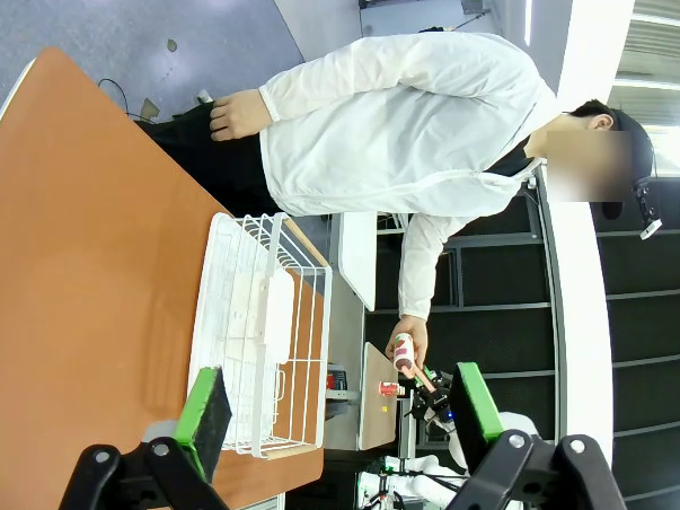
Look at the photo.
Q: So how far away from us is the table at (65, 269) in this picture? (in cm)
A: 40.4 cm.
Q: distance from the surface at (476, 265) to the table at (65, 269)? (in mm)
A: 4142 mm.
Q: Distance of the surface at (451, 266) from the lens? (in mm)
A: 4224 mm.
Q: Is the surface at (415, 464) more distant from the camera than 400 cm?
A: Nope.
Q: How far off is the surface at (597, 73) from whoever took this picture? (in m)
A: 2.349 m.
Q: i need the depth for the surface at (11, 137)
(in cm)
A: 32.5 cm.
